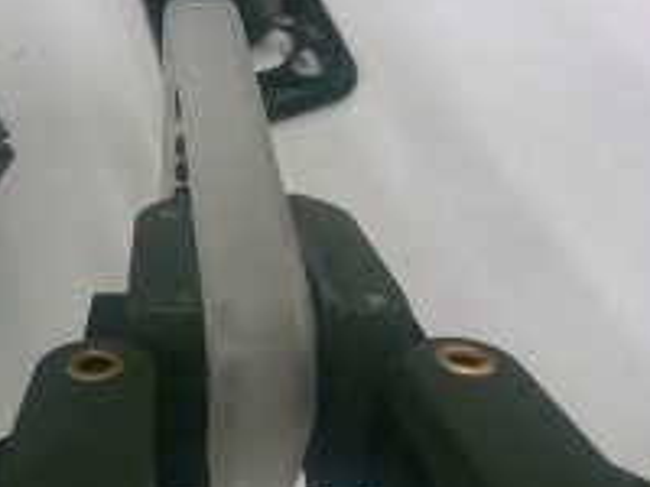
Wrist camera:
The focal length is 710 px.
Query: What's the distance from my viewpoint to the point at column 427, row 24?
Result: about 330 mm
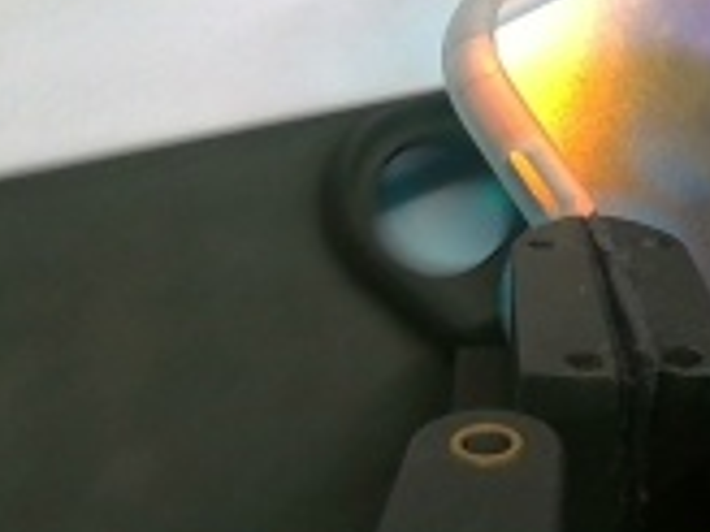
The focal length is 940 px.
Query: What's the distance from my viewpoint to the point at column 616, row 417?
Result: about 76 mm
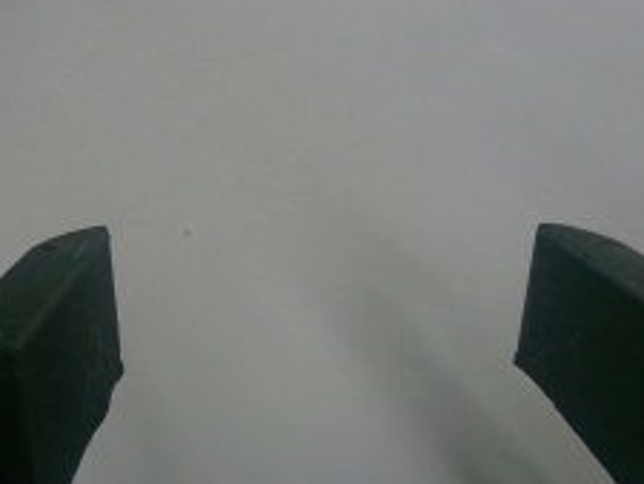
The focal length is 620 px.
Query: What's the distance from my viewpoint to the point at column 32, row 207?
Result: about 205 mm
